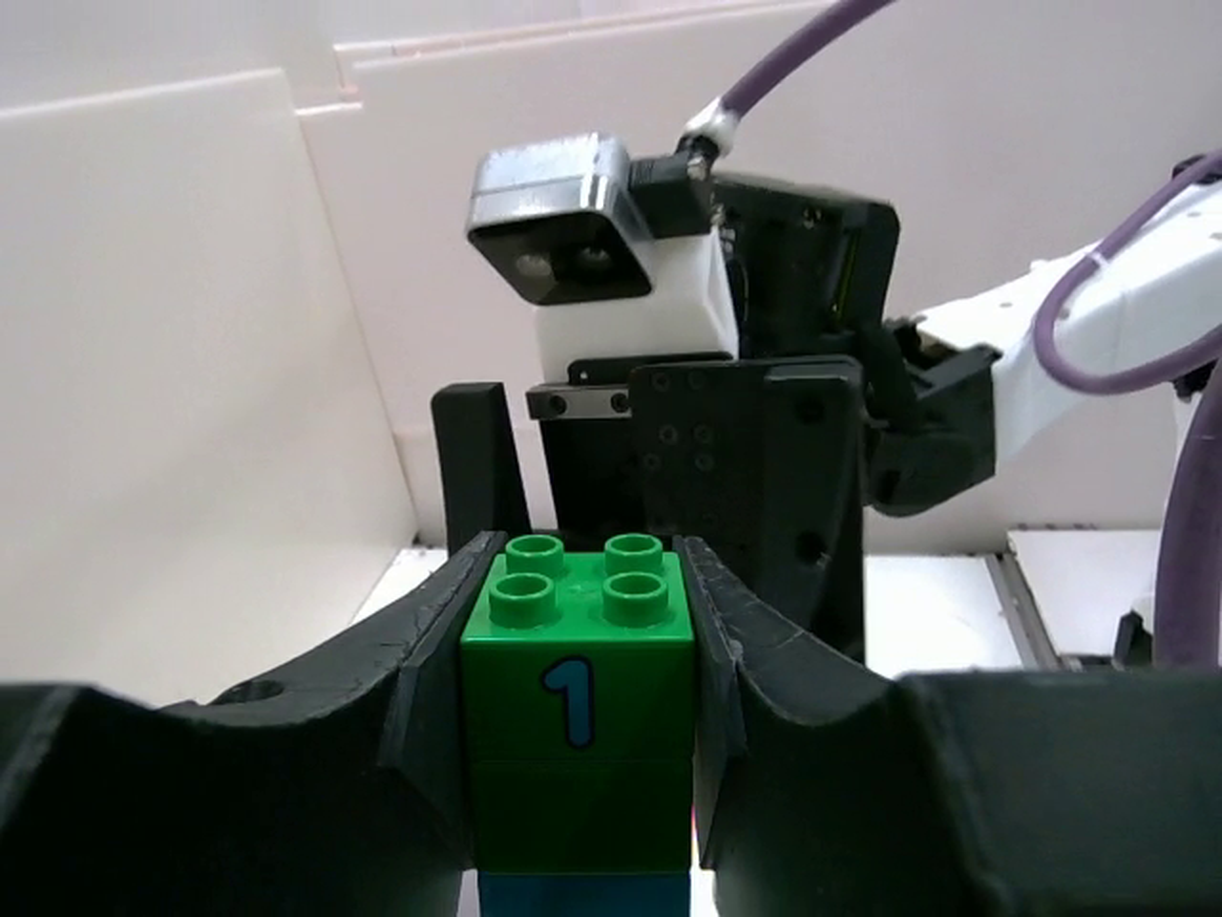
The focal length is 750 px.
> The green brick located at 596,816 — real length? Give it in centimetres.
3.1 cm
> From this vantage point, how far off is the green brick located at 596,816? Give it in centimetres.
10.5 cm
